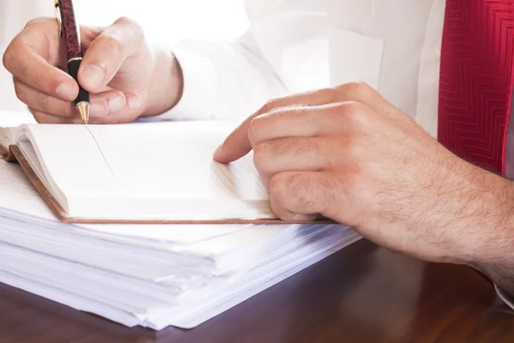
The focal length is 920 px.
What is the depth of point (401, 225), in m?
0.63
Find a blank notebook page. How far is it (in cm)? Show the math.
Pixel: (144, 163)
Endpoints: (39, 154), (257, 173)
Apparent size = √((257 − 39)² + (173 − 154)²) = 219 px
Real size ≈ 16.0 cm
Distance from the camera = focal length × real size / apparent size = 920 × 16.0 / 219 = 67.2 cm
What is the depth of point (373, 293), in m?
0.63
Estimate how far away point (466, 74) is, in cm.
83.2
